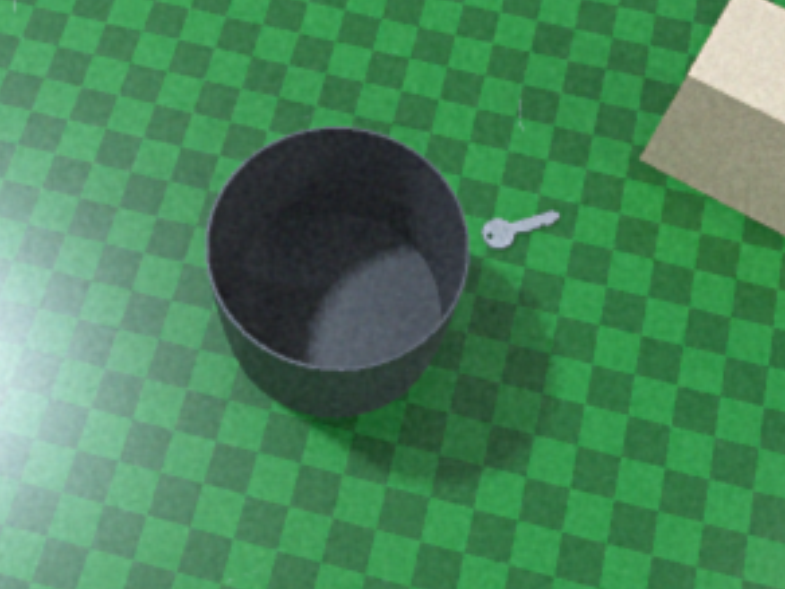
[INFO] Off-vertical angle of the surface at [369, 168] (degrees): 1°
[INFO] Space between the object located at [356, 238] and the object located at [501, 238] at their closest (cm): 3.7 centimetres
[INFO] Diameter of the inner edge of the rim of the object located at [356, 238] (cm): 12.9 centimetres
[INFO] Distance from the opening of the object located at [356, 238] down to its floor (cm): 9.9 centimetres
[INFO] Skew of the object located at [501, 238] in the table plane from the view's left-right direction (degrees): 28°
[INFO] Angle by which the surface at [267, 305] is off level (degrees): 0°
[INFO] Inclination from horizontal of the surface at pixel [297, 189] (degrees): 88°
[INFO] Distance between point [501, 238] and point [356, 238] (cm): 8.6 centimetres
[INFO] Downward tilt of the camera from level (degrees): 69°
